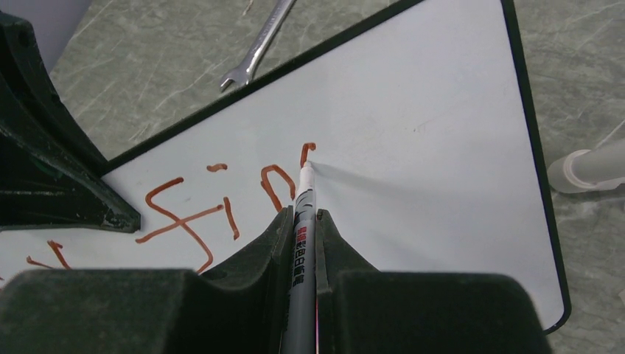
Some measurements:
**In three-dimensional space, how far apart are the marker at <302, 222> and point <152, 158> in centimeters?**
10.1

**What's the depth to the marker at <302, 222> in centimeters?**
13.1

**depth check: point <502, 226> vs point <315, 113>, which is farther**
point <502, 226>

**Tell me which of point <138, 109> and point <494, 108> sits nearer to the lens.**
point <494, 108>

